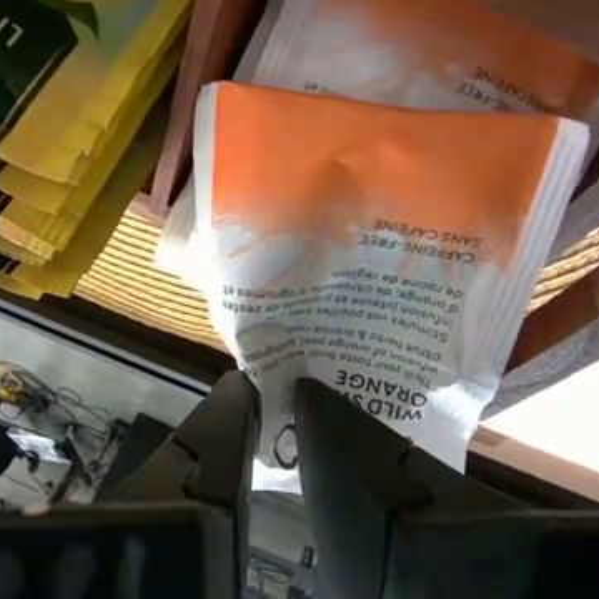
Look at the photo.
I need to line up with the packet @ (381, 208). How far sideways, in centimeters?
right by 1.7 cm
